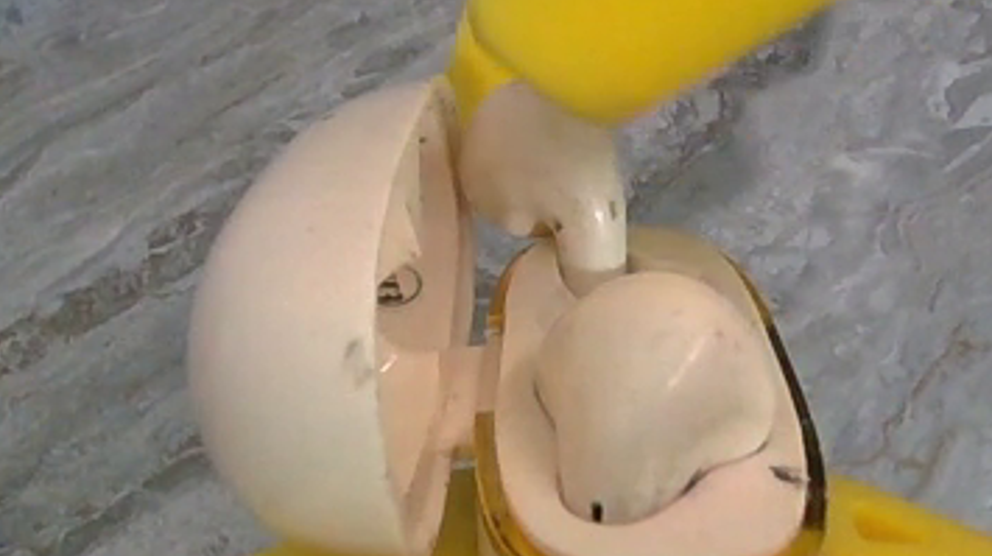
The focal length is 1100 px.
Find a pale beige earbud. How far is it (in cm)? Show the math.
Position in the image: (658, 392)
Opposite edges: (630, 274), (684, 494)
Size in pixels = √((684 - 630)² + (494 - 274)²) = 227 px
Actual size ≈ 1.5 cm
Distance = focal length × actual size / size in pixels = 1100 × 1.5 / 227 = 7.3 cm
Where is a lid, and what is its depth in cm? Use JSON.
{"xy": [336, 370], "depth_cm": 6.6}
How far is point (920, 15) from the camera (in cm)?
52.5
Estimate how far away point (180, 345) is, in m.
0.387
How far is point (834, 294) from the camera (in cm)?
38.2
